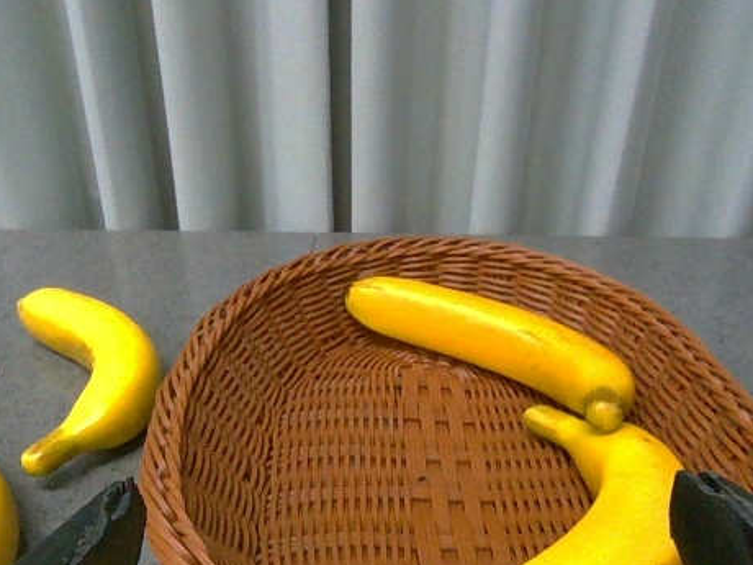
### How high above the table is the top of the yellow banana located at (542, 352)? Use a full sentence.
The top of the yellow banana located at (542, 352) is 5.8 centimetres above the table.

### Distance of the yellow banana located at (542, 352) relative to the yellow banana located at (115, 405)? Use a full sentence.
Between the yellow banana located at (115, 405) and the yellow banana located at (542, 352), the distance is 22.6 centimetres.

